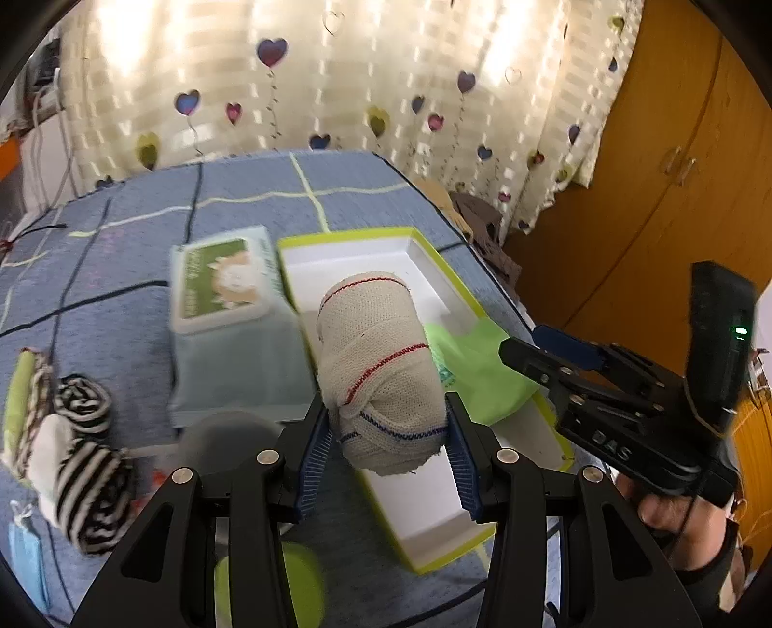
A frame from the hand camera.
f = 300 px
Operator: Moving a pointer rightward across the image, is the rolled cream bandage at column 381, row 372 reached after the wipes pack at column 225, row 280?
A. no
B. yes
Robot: B. yes
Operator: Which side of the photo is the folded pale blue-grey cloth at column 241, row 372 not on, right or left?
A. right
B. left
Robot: A. right
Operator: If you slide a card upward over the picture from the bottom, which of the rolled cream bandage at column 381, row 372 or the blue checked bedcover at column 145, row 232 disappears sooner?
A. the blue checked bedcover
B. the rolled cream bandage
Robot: B. the rolled cream bandage
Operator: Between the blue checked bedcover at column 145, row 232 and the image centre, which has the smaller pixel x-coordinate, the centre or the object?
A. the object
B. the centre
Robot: A. the object
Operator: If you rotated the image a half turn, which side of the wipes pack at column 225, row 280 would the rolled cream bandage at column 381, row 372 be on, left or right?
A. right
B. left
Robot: B. left
